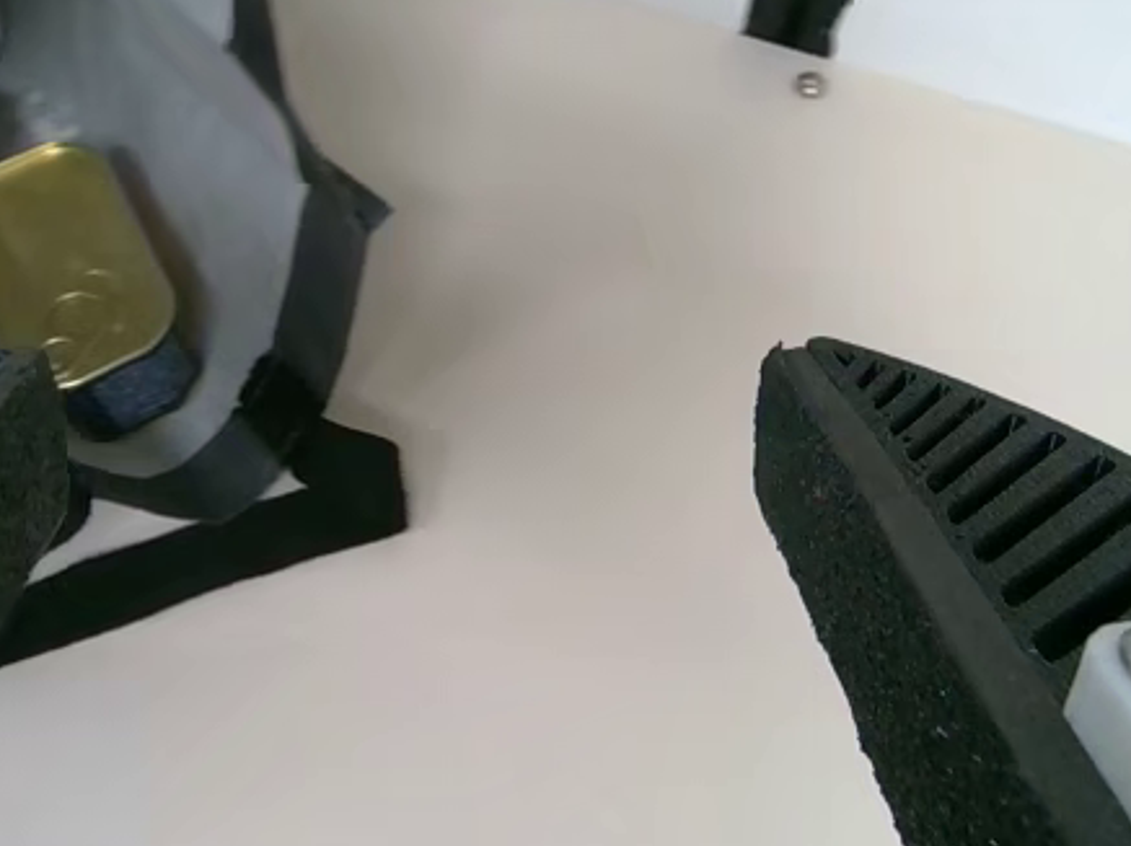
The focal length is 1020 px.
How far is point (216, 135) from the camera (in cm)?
34.9
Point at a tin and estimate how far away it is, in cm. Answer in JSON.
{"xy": [63, 254], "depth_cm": 34.3}
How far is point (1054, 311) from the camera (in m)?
0.38
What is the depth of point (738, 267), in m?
0.39
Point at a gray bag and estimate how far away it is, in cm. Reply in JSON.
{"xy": [322, 291], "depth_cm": 32.6}
